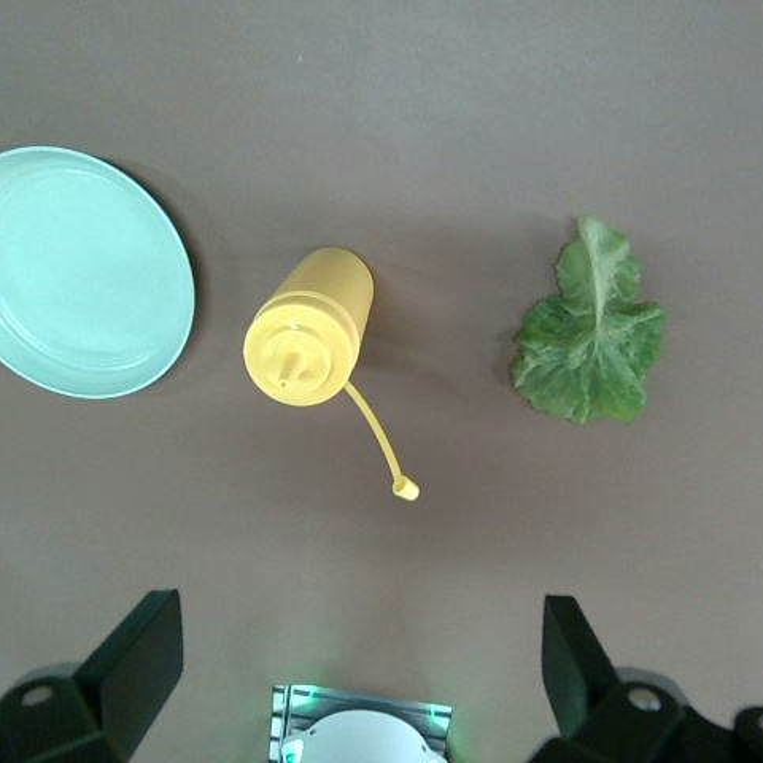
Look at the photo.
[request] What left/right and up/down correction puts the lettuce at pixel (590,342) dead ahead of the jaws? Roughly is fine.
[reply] Right: 156mm and up: 55mm.
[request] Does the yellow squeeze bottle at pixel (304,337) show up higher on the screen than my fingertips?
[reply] Yes.
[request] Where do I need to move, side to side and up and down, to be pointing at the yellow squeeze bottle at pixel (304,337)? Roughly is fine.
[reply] Left: 44mm and up: 65mm.
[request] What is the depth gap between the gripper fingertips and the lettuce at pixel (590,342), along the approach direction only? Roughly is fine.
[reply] About 327mm.
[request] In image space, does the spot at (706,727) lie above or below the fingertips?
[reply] Below.
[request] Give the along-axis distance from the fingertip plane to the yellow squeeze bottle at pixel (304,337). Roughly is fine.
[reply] About 176mm.
